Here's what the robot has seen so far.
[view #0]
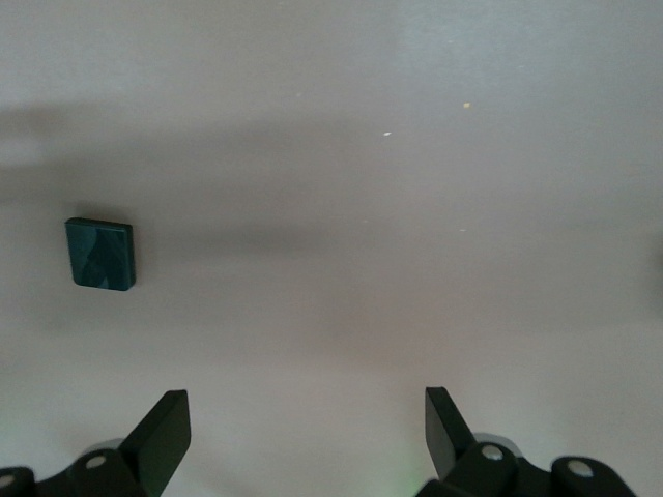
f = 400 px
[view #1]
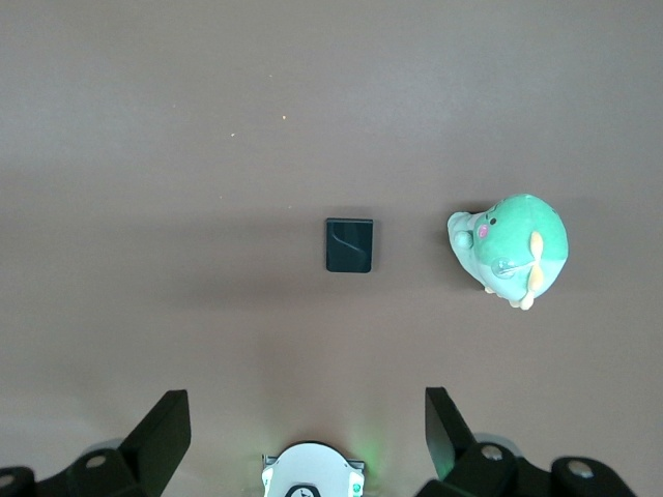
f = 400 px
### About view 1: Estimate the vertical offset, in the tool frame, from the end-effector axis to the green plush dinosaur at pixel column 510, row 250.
A correction of 2.7 centimeters up.

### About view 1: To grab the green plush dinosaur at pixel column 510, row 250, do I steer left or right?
Right for the green plush dinosaur at pixel column 510, row 250.

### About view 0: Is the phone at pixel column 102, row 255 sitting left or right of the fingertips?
Left, judging by the image.

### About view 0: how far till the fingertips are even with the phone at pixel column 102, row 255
That'd be 31.1 centimeters.

